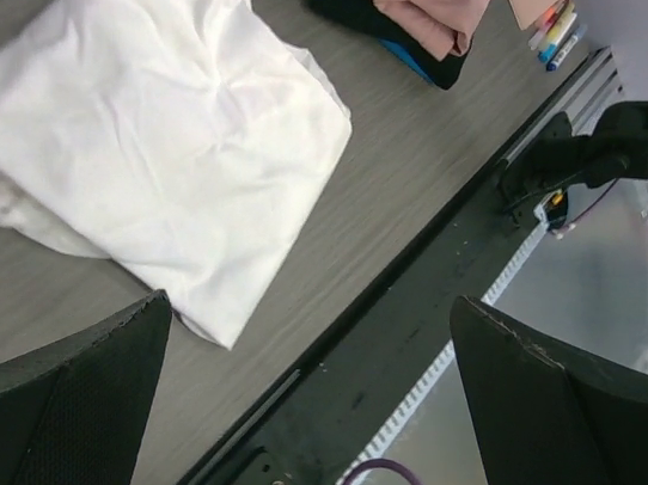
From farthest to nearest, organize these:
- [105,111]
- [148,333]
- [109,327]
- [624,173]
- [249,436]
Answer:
[624,173], [249,436], [105,111], [148,333], [109,327]

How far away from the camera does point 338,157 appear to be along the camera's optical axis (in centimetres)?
41.7

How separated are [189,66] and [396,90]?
0.769ft

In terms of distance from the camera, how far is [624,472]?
67 mm

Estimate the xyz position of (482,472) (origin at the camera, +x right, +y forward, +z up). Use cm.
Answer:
(19.2, 56.3, -27.9)

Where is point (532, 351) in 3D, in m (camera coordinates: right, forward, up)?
(0.042, 0.095, -0.022)

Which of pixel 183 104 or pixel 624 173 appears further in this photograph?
pixel 624 173

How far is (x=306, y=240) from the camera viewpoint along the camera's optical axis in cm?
42.3

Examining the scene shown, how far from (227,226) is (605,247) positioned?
0.676 meters

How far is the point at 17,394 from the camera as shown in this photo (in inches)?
2.82

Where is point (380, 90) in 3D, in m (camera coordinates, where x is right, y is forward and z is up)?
(0.058, 0.478, 0.155)

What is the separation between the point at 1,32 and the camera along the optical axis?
11.42 inches

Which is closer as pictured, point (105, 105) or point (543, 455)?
point (543, 455)

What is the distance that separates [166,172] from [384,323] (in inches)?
10.39

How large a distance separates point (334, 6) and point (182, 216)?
0.237 meters

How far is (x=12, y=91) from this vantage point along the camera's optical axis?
26.7 cm

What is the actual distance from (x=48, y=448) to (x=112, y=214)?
0.765ft

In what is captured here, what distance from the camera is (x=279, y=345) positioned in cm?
40.5

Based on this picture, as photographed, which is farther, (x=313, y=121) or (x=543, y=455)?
(x=313, y=121)

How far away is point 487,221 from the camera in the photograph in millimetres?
576

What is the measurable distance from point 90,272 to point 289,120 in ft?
0.614

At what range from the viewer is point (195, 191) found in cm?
33.0

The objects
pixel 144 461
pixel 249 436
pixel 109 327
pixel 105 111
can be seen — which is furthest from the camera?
pixel 249 436
